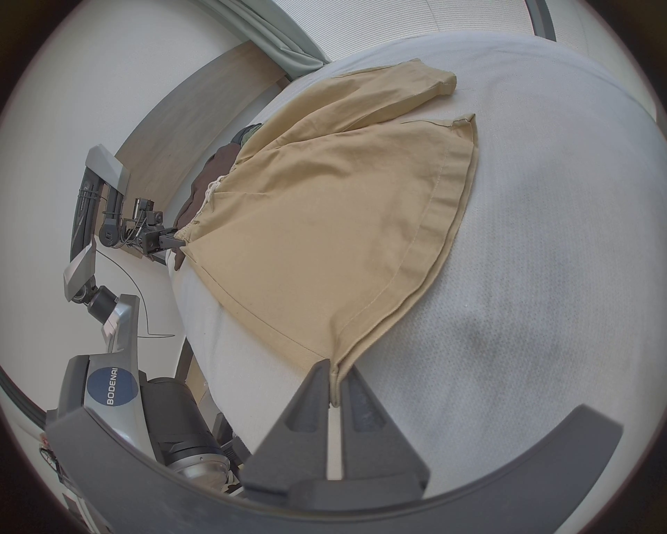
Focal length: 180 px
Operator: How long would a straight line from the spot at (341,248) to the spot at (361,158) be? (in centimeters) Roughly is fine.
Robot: 10 cm
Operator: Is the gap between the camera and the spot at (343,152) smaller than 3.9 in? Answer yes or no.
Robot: no
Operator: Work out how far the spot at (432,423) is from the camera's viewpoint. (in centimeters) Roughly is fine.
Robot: 7 cm
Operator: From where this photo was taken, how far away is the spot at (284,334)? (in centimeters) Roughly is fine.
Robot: 13 cm
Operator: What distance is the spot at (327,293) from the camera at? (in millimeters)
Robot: 131 mm
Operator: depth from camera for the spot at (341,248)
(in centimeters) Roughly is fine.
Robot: 14 cm
